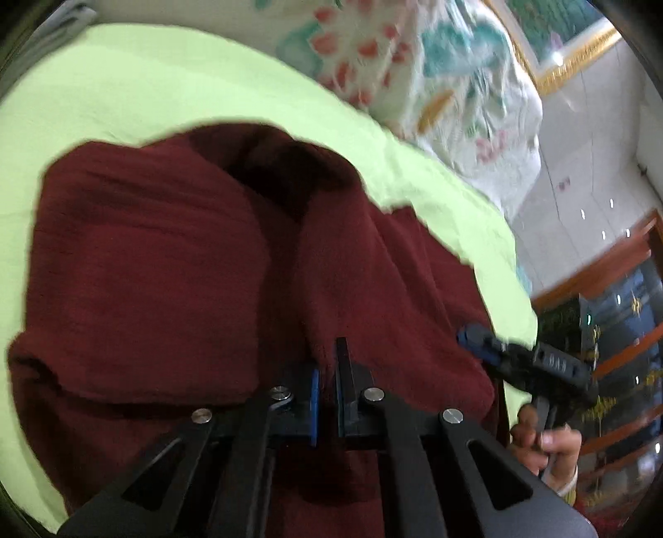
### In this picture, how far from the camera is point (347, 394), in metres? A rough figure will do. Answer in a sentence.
From the viewpoint of this photo, point (347, 394) is 0.08 metres away.

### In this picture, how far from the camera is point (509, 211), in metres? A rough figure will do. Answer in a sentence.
From the viewpoint of this photo, point (509, 211) is 0.78 metres away.

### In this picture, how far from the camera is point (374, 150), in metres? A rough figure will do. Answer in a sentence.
From the viewpoint of this photo, point (374, 150) is 0.35 metres away.

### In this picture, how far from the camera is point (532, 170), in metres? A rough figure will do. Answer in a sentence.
From the viewpoint of this photo, point (532, 170) is 0.65 metres away.

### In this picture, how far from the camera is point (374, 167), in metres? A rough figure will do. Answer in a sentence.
From the viewpoint of this photo, point (374, 167) is 0.33 metres away.

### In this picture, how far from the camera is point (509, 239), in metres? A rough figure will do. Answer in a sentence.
From the viewpoint of this photo, point (509, 239) is 0.71 metres away.

